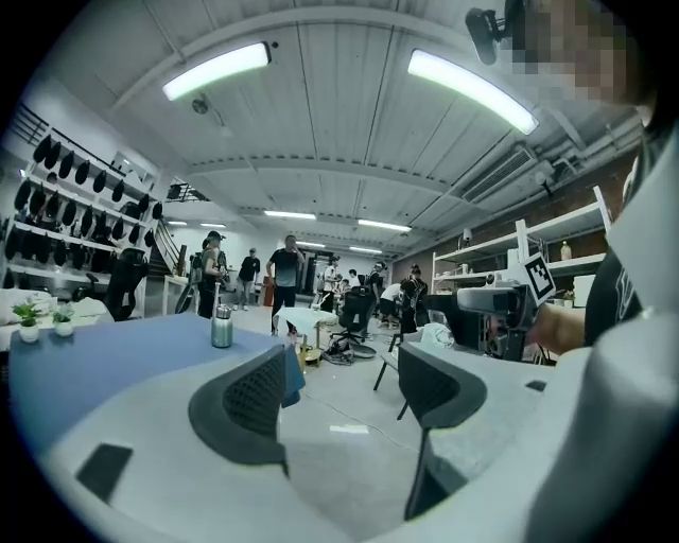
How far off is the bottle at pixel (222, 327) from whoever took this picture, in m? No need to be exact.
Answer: 0.44 meters
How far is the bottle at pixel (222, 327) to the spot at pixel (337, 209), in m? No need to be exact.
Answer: 3.77 meters
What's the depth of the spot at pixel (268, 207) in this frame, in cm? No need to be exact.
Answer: 397 centimeters
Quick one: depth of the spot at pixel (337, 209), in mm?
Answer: 3810 millimeters
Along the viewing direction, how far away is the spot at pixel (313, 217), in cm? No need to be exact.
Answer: 347 centimeters
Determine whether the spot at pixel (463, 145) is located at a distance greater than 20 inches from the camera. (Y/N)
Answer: Y
